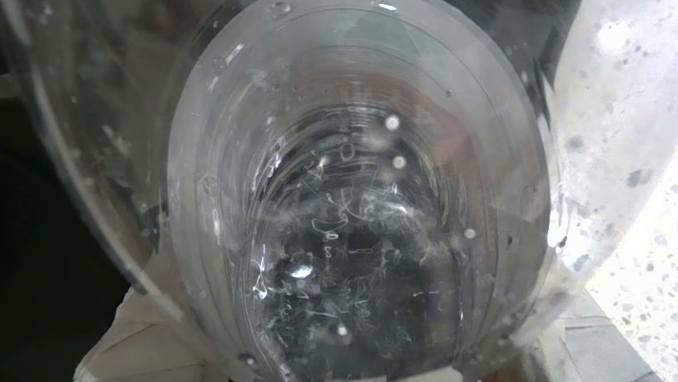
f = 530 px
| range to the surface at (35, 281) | 8.5 inches |
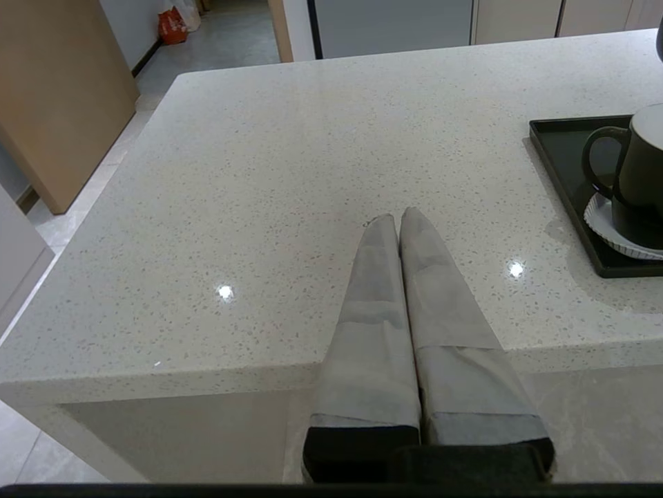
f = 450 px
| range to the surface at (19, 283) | 71.6 inches |
